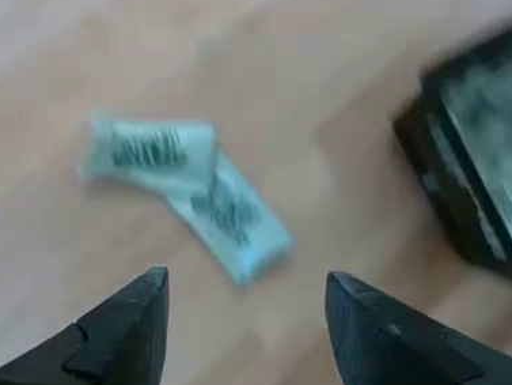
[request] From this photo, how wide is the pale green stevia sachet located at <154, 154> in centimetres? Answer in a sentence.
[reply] I'd say 3.1 cm.
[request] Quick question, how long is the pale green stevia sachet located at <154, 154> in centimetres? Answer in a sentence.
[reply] I'd guess 5.7 cm.
